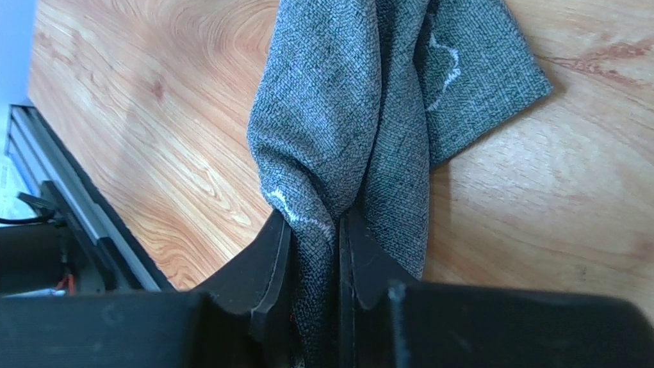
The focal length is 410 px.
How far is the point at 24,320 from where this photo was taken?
0.033 m

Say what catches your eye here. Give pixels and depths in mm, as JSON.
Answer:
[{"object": "cloth", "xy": [362, 88], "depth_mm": 130}]

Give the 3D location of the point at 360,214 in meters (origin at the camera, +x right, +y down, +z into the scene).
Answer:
(0.011, 0.010, 0.137)

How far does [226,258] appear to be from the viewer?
238 mm

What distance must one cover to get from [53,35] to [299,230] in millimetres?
480

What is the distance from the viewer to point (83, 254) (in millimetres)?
363

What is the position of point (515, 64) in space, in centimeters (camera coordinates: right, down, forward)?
(5.8, -3.7, 12.7)

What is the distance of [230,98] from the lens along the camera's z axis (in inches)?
9.09

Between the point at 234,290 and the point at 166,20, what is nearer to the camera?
the point at 234,290

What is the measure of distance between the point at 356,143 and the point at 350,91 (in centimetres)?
1.7

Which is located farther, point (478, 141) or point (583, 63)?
point (478, 141)

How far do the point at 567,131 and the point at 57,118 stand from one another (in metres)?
0.486

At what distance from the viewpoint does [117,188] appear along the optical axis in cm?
33.8

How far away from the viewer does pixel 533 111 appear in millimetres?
129

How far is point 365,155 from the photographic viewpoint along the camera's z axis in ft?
0.442

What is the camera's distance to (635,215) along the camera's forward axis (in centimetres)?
11.4

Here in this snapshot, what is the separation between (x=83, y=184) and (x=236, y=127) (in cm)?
25.7

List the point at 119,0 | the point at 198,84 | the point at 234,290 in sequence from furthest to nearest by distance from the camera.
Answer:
the point at 119,0, the point at 198,84, the point at 234,290
